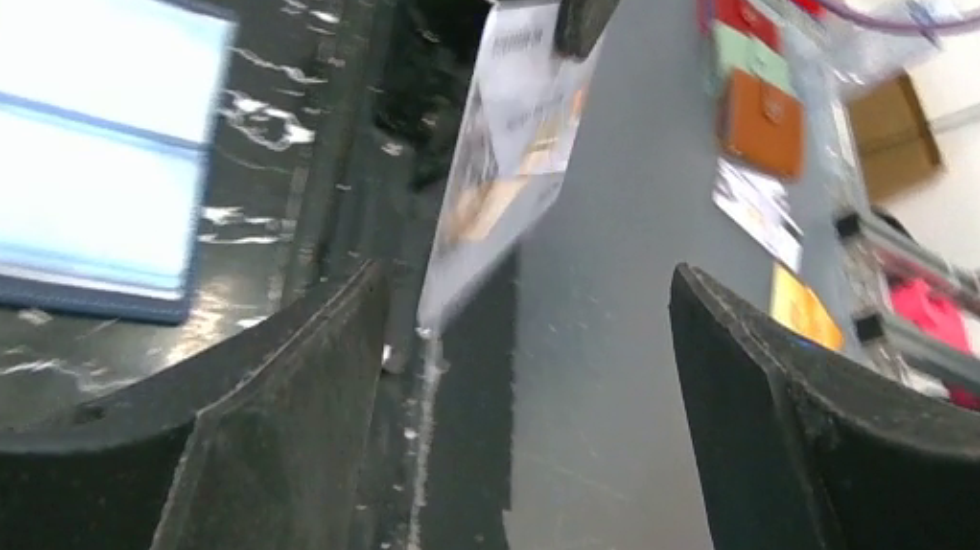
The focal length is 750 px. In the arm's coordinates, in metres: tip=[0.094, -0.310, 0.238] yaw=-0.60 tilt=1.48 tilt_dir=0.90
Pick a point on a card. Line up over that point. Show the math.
Card: at (503, 135)
Spot straight below the gripper: (186, 475)
Gap right in the picture ≈ -0.022 m, after correcting for the viewing angle (in raw pixels, the point is right of the landing spot)
Gap up in the picture ≈ 0.013 m
Picture right, in the arm's axes = (cos(yaw), sin(yaw)) = (cos(-0.60), sin(-0.60)) = (0.825, -0.565)
Picture up, in the arm's axes = (-sin(yaw), cos(yaw)) = (0.565, 0.825)
Move = gap right × picture right + gap up × picture up = -0.022 × (0.825, -0.565) + 0.013 × (0.565, 0.825) = (-0.011, 0.023) m
New position = tip + move = (0.094, -0.310) + (-0.011, 0.023) = (0.083, -0.287) m
Distance to move = √((-0.011)² + 0.023²) = 0.025 m
Lined up already (within 0.02 m)? 0.025 ≥ 0.02, so no
